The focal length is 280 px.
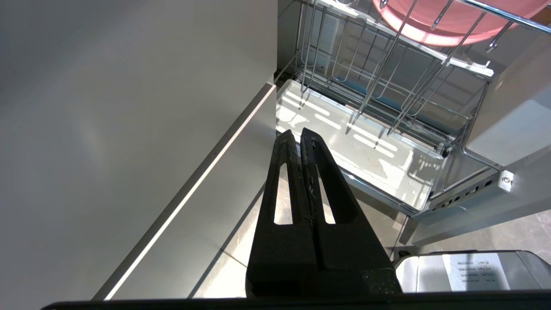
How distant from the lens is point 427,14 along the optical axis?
13.95 inches

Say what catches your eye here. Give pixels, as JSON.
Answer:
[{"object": "white drip tray", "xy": [366, 149]}]

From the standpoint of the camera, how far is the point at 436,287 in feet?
1.56
